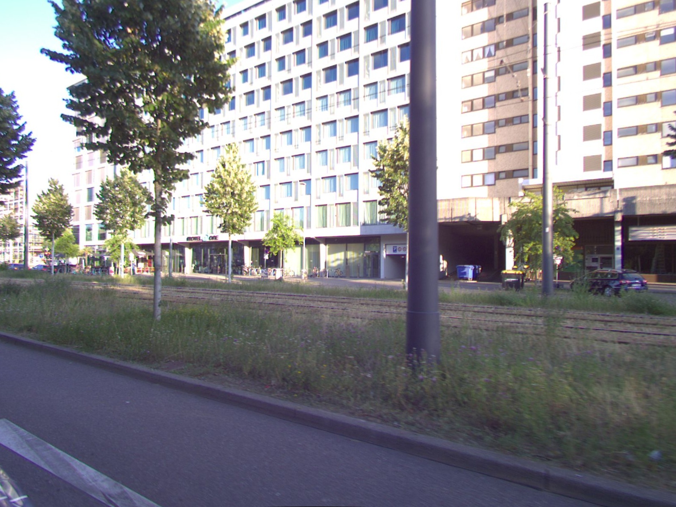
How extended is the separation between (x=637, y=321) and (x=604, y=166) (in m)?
39.5

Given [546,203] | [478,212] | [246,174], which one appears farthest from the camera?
[478,212]

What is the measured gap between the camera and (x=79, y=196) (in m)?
74.7

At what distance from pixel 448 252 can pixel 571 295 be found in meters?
31.9

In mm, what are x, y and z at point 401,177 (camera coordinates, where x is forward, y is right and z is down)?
(16179, 2384, -2805)

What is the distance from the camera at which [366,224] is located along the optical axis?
4140 cm

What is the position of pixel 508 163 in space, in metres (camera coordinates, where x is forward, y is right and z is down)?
(45.60, 18.01, -9.27)

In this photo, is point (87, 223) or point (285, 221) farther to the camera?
point (87, 223)

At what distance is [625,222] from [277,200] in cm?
3237

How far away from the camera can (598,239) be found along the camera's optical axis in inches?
1425

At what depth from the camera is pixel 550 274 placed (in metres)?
14.1

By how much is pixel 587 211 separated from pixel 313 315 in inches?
1088

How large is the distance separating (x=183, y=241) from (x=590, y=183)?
4623 cm

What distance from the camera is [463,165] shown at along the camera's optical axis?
1893 inches

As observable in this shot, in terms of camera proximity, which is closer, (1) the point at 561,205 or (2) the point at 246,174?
(2) the point at 246,174

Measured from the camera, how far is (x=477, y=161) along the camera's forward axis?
47286mm

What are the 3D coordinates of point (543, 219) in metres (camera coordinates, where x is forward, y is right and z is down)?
(14.17, 6.72, -1.10)

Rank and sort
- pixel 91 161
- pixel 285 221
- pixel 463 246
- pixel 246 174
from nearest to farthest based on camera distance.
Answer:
pixel 246 174
pixel 285 221
pixel 463 246
pixel 91 161

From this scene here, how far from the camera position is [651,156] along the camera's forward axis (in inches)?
1550

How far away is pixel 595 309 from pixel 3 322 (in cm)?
1463

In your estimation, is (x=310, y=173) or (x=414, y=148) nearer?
(x=414, y=148)

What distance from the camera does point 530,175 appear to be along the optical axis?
44.5m

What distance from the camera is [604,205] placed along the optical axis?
98.2 ft
